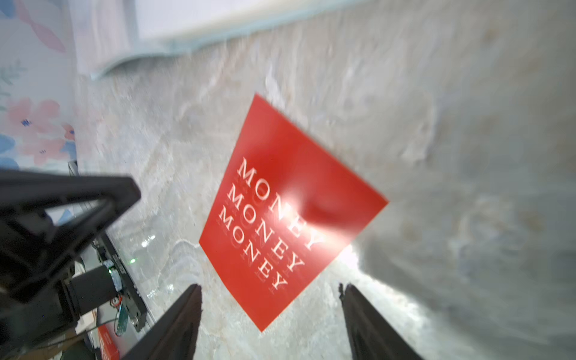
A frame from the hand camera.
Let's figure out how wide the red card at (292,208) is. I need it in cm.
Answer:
9.4 centimetres.
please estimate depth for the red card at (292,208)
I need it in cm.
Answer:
12.6 centimetres.
